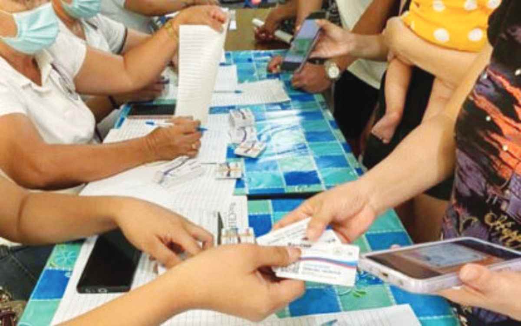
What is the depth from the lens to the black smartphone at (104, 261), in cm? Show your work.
Edge pixels: (118, 229), (92, 293)
Real span across the view ~ 13.3 cm
Apparent span = sqrt((118 - 92)**2 + (293 - 229)**2) = 69 px
Focal length ~ 520 px
Depth = focal length * real span / apparent span = 520 * 13.3 / 69 = 100.2 cm
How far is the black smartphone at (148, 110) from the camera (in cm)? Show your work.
Edge pixels: (129, 110), (175, 109)
Real span across the view ~ 15.0 cm
Apparent span = sqrt((175 - 129)**2 + (110 - 109)**2) = 46 px
Depth = focal length * real span / apparent span = 520 * 15.0 / 46 = 169.6 cm
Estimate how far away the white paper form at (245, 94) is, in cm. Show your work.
Edge pixels: (211, 97), (285, 90)
Real span across the view ~ 26.2 cm
Apparent span = sqrt((285 - 211)**2 + (97 - 90)**2) = 74 px
Depth = focal length * real span / apparent span = 520 * 26.2 / 74 = 184.1 cm
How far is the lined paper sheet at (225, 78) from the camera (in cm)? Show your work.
Edge pixels: (225, 64), (225, 92)
Real span across the view ~ 10.2 cm
Apparent span = 92 - 64 = 28 px
Depth = focal length * real span / apparent span = 520 * 10.2 / 28 = 189.4 cm
